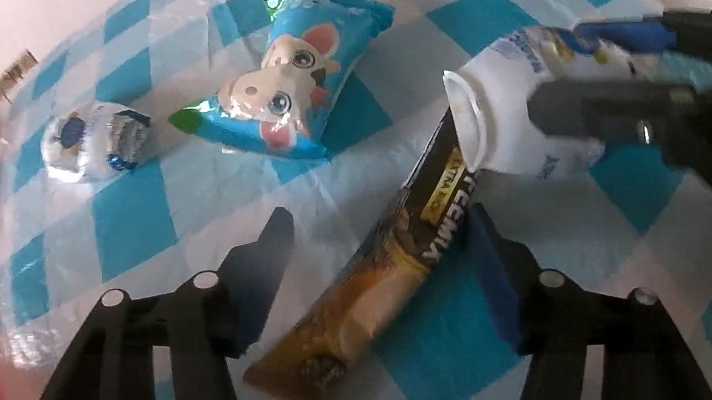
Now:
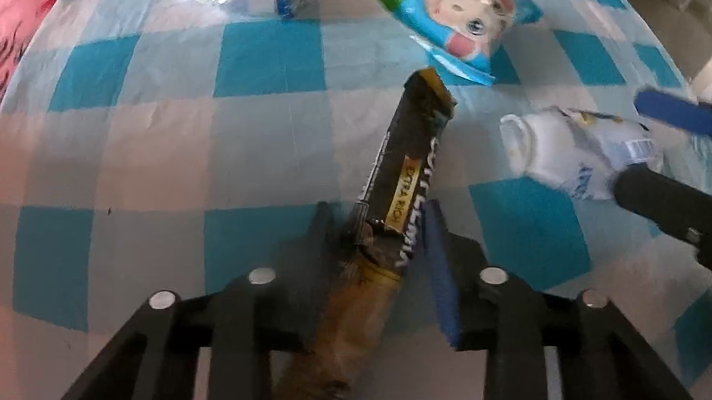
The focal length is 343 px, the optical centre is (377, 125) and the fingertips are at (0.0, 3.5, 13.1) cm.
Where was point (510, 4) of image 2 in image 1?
[327, 37]
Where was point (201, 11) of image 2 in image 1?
[73, 189]
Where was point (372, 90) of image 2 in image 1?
[218, 222]
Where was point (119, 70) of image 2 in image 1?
[42, 274]
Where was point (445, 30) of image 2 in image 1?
[252, 124]
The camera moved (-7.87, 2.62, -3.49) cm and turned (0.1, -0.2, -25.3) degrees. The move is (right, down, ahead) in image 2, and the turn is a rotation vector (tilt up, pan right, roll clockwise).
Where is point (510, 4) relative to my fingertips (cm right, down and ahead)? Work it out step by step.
Match in image 1: (327, 37)
Lens distortion: too large to triangulate
Depth by eye ≈ 17.7 cm
Right of the camera ≈ 7.6 cm
Down from the camera ≈ -7.0 cm
From the fingertips = (right, down, depth) − fingertips = (7.6, -7.0, 17.7) − (0.0, 3.5, 13.1) = (7.6, -10.5, 4.6) cm
If I closed now, would that point be between the fingertips? no
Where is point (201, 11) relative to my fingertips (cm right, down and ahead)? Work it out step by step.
Match in image 1: (73, 189)
Lens distortion: too large to triangulate
Depth by eye ≈ 18.4 cm
Right of the camera ≈ -10.9 cm
Down from the camera ≈ -7.1 cm
From the fingertips = (right, down, depth) − fingertips = (-10.9, -7.1, 18.4) − (0.0, 3.5, 13.1) = (-10.9, -10.6, 5.3) cm
If I closed now, would that point be between the fingertips? no
